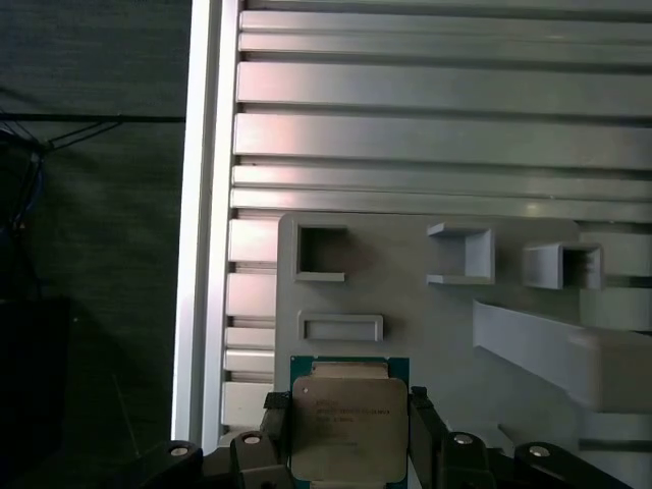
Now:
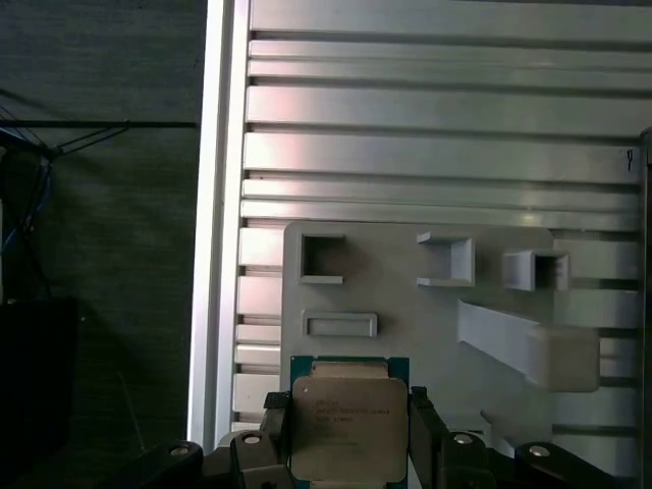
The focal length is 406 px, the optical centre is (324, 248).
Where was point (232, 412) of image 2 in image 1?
[221, 425]
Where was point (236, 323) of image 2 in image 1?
[225, 325]
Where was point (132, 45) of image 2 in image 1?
[126, 38]
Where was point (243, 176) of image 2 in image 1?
[234, 162]
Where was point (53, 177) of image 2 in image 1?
[45, 174]
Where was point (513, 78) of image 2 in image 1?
[534, 53]
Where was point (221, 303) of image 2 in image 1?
[208, 303]
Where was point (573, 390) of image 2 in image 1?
[629, 411]
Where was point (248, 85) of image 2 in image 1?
[238, 60]
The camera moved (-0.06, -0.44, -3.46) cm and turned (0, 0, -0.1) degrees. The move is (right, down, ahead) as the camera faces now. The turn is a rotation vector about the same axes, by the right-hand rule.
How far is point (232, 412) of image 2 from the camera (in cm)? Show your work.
Same point in image 1: (221, 425)
Lens distortion: small
Without the rotation = (221, 425) rotated by (0, 0, 0.1) degrees = (221, 425)
Parallax in y = 425 - 412 = 13 px
Pixels from centre = 425 - 248 = 177 px
Depth = (focal length * move down - pixels from centre * move ahead) / parallax = (406 * (-0.44) - 177 * (-3.46)) / 13 = (-178.64 - (-612.42)) / 13 = 433.78 / 13 = 33.4 cm
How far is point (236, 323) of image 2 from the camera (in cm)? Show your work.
Same point in image 1: (225, 325)
Lens distortion: small
Without the rotation = (225, 325) rotated by (0, 0, 0.1) degrees = (225, 325)
Parallax in x = 225 - 236 = -11 px
Pixels from centre = 225 - 324 = -99 px
Depth = (focal length * move right - pixels from centre * move ahead) / parallax = (406 * (-0.06) - (-99) * (-3.46)) / (-11) = (-24.36 - 342.54) / (-11) = -366.9 / (-11) = 33.4 cm
